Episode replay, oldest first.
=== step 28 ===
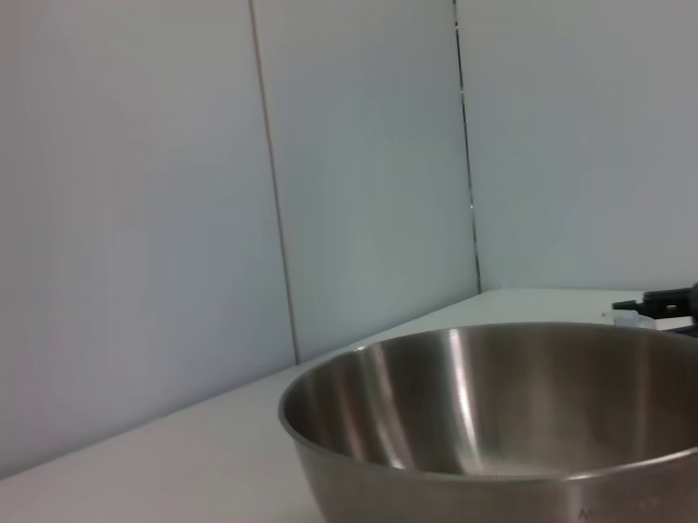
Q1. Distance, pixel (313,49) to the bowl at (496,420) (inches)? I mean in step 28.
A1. ~19.3in.

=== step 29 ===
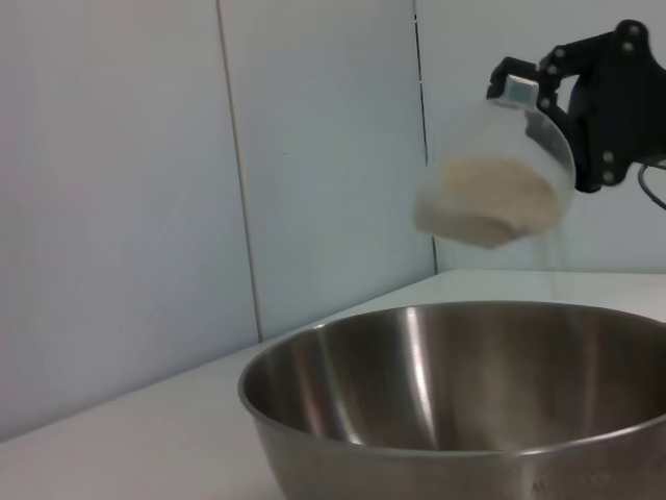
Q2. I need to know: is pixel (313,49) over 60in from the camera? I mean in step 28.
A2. No.

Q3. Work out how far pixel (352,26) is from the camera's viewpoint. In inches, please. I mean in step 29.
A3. ~32.3in.

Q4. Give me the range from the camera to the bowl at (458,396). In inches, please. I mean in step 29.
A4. ~15.3in.

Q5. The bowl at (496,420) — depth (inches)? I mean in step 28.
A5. ~15.5in.

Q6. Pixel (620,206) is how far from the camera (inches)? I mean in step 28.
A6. ~32.6in.

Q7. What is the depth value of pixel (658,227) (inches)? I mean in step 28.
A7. ~31.5in.

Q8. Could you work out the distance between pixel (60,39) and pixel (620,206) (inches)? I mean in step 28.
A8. ~25.5in.

